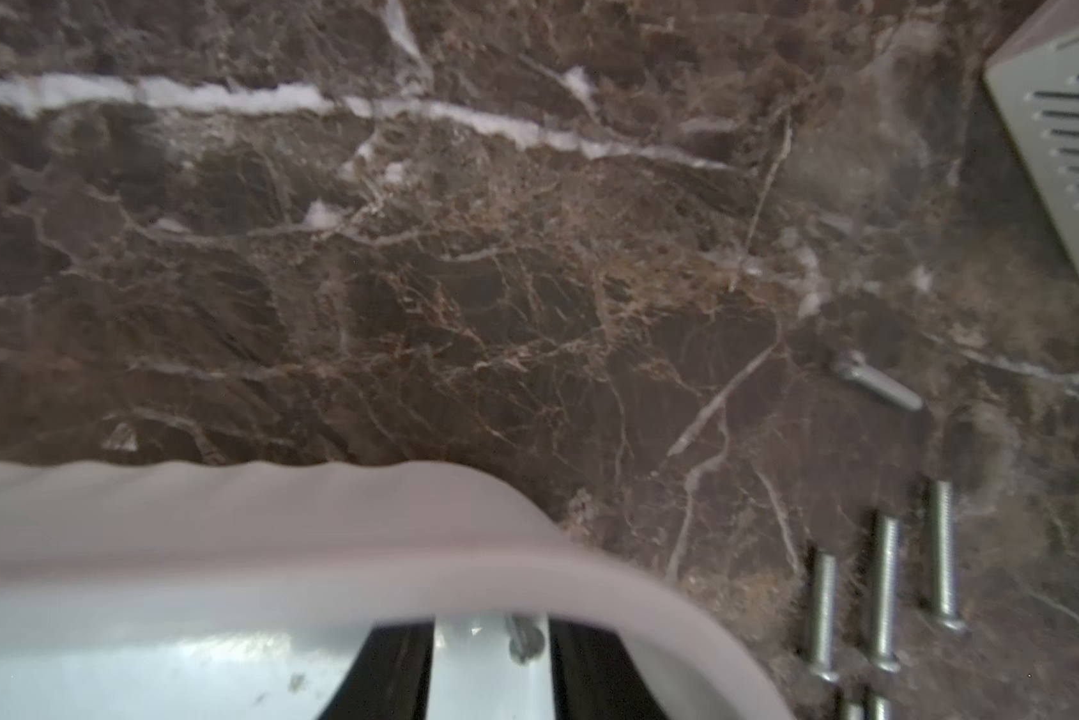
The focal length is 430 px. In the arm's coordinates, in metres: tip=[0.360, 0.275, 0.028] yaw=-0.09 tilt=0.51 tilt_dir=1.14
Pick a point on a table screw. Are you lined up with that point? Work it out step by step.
Table screw: at (940, 497)
Where the gripper would land: (477, 549)
Gap right in the picture ≈ 0.150 m
Gap up in the picture ≈ 0.005 m
Picture right, in the arm's axes = (cos(yaw), sin(yaw)) = (cos(-0.09), sin(-0.09)) = (0.996, -0.090)
Picture up, in the arm's axes = (-sin(yaw), cos(yaw)) = (0.090, 0.996)
Move = gap right × picture right + gap up × picture up = 0.150 × (0.996, -0.090) + 0.005 × (0.090, 0.996) = (0.150, -0.009) m
Target = tip + move = (0.360, 0.275) + (0.150, -0.009) = (0.510, 0.266) m
Length of the move = √(0.150² + (-0.009)²) = 0.150 m
Lined up (within 0.02 m)? 0.150 ≥ 0.02, so no
